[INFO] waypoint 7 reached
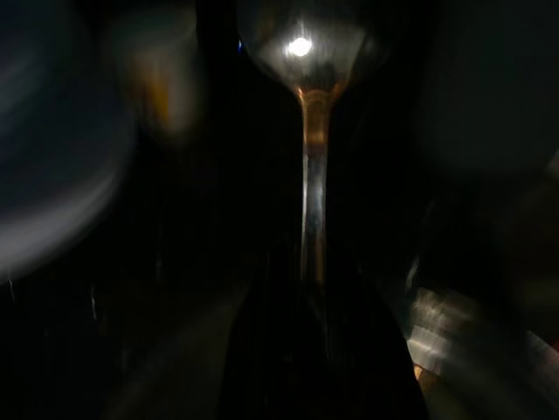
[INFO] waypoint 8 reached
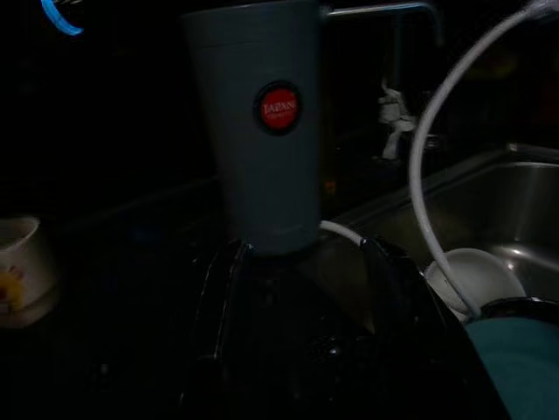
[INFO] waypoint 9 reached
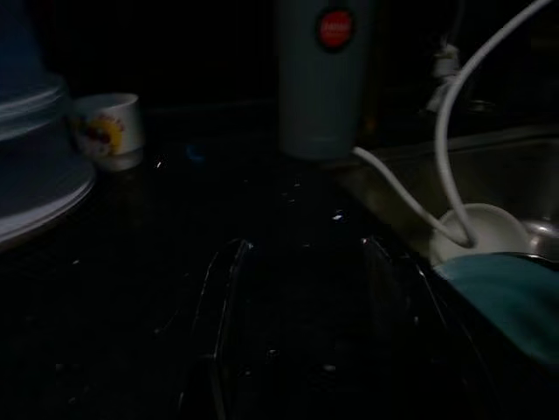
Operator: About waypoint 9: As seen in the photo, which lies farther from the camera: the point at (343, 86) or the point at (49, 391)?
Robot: The point at (343, 86).
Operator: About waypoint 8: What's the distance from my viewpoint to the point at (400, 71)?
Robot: Roughly 0.536 m.
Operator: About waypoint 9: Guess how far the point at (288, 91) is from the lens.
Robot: Roughly 0.461 m.
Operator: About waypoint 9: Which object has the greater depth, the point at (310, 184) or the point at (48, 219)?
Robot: The point at (310, 184).
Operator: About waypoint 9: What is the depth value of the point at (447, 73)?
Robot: Roughly 0.587 m.
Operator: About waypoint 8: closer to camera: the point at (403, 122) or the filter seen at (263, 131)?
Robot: The filter seen at (263, 131).
